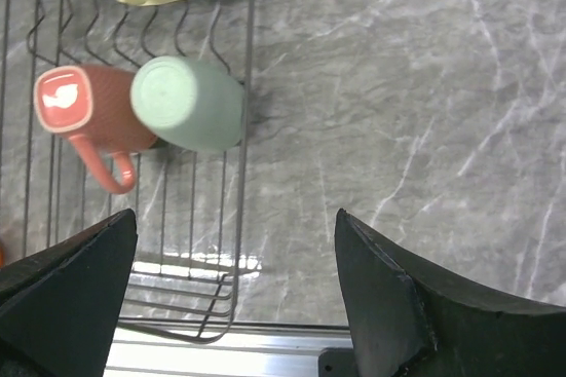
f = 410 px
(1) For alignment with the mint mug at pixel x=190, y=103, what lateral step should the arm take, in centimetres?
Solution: left 4 cm
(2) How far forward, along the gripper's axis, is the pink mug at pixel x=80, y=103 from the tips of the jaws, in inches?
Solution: roughly 6 in
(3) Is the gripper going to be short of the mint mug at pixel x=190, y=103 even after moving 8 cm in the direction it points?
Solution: yes
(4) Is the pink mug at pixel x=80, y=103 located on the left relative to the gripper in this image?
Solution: yes
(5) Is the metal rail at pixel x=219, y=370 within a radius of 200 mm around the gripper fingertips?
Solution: no
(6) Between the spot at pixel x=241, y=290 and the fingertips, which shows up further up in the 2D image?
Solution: the fingertips
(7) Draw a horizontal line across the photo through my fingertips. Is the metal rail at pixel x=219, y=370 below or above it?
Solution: below
